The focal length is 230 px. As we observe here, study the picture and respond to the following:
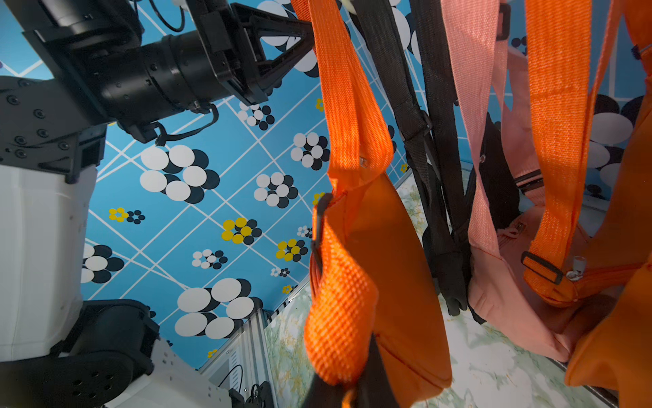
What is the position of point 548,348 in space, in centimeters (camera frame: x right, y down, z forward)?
(20.9, 13.8, 22.6)

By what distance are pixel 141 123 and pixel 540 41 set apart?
0.33 m

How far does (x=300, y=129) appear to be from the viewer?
61.9 cm

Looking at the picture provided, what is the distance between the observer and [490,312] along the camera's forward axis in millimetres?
263

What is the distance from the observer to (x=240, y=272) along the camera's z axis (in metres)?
0.68

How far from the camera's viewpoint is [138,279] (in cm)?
56.2

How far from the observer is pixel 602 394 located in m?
0.27

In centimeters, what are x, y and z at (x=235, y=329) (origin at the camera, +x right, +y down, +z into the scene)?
(-33.2, 38.9, 72.8)

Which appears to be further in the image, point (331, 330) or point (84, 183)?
point (84, 183)

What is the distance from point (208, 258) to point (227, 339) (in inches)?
11.22

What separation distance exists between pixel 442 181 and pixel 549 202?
0.09 m

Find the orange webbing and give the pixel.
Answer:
(347, 106)

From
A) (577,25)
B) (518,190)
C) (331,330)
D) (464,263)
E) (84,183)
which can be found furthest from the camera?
(518,190)

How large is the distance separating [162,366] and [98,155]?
28.5 cm

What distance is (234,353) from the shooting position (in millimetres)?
662

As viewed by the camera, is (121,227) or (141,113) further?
(121,227)

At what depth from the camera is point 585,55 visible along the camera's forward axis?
13.0 centimetres

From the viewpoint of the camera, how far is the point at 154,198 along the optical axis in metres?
0.53
